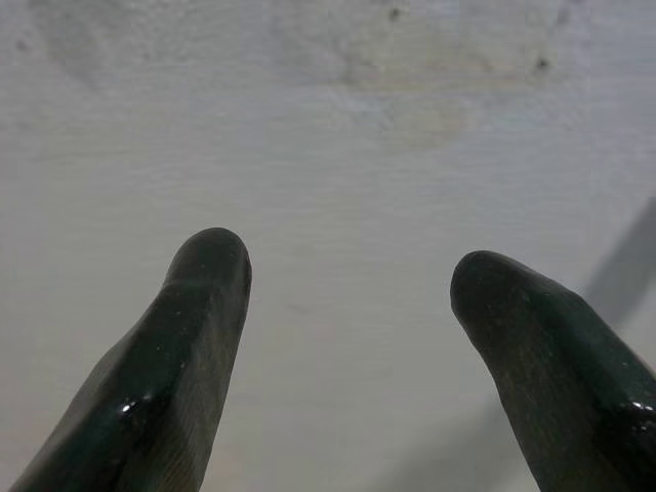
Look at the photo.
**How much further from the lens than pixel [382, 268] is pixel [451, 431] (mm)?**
89 millimetres.

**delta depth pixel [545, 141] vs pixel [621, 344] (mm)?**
145 millimetres.

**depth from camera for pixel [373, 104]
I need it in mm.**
193 millimetres.

